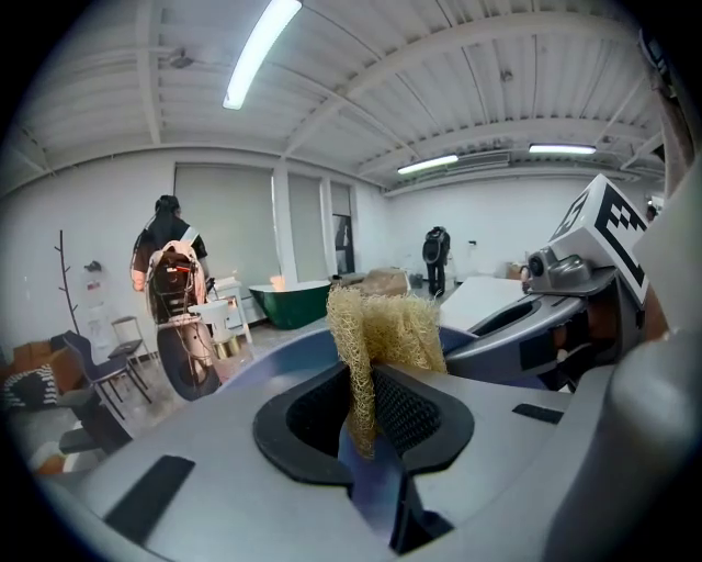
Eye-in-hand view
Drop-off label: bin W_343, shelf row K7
**What's the camera's distance to the scrubber located at (383, 326)? (Unit: m) Answer in JSON.**
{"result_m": 0.1}

**which is deeper the surface at (253, 294) or the surface at (427, 228)
Answer in JSON.**
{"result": "surface at (427, 228)"}

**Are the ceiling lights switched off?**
No, they're on.

**Quick one: depth of the surface at (250, 187)? (Unit: m) Answer in JSON.**
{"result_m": 2.2}

**What depth does the camera see the surface at (275, 283) at? (Unit: m) Answer in JSON.**
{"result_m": 2.7}

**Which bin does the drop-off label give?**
W_343

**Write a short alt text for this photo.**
A gripper holds a piece of yellowish, fibrous mesh in a white-walled room with people in the background.

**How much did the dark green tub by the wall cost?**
I can't tell from the photo.

